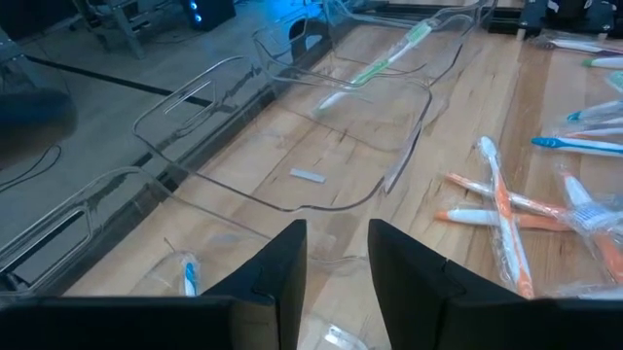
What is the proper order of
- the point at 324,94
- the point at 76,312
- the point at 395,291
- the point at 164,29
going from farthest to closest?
the point at 164,29 > the point at 324,94 > the point at 395,291 > the point at 76,312

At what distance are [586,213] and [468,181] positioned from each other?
9.9 cm

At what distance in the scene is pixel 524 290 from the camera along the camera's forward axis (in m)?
0.240

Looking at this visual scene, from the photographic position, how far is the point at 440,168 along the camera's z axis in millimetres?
353

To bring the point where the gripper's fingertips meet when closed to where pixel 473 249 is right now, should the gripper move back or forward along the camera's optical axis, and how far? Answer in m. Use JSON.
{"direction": "forward", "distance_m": 0.169}

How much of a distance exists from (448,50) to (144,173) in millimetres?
394

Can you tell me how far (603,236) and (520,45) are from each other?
393mm

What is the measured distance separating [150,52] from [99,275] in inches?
134.21

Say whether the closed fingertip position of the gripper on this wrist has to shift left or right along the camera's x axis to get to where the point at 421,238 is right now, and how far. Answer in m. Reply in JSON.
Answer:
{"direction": "right", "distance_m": 0.091}

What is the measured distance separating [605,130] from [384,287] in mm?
413

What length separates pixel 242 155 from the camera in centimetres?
41.9

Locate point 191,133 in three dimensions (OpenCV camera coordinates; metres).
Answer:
(-0.162, -0.059, 0.416)

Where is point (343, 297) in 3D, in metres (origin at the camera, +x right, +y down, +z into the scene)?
(0.025, 0.101, 0.264)

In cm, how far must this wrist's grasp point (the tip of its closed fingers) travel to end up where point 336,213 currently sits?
22.0

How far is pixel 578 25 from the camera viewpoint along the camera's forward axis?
488mm

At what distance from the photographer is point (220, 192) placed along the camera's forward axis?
0.374 m

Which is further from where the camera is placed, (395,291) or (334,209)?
(334,209)

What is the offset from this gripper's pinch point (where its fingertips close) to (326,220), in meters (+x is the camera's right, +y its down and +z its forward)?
(0.003, 0.024, 0.215)

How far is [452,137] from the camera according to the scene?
0.385m

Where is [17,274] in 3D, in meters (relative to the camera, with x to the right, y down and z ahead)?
(-0.284, 0.093, 0.299)

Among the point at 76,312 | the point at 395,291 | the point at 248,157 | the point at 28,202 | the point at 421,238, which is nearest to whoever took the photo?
the point at 76,312

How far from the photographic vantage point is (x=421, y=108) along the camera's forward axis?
43.6 centimetres

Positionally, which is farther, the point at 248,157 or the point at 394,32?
the point at 394,32

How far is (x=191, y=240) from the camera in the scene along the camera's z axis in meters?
0.331

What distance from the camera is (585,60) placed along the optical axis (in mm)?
457

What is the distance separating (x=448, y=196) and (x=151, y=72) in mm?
3060

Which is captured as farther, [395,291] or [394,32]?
[394,32]
